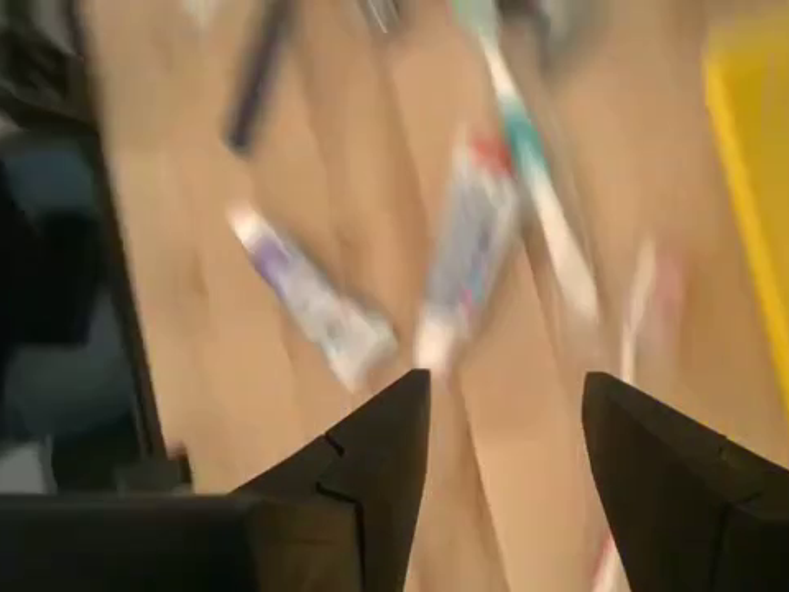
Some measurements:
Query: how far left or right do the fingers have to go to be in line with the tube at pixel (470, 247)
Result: 1.0 cm left
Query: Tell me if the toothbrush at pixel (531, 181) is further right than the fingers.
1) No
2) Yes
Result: 2
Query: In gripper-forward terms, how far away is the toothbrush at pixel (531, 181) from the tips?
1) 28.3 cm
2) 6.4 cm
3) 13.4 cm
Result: 3
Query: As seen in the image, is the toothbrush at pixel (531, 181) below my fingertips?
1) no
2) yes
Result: 1
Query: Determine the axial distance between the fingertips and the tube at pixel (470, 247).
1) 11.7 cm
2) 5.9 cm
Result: 1
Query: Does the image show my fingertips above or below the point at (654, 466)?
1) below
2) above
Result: 2
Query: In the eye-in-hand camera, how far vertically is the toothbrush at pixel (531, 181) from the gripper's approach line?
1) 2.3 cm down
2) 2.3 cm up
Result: 2
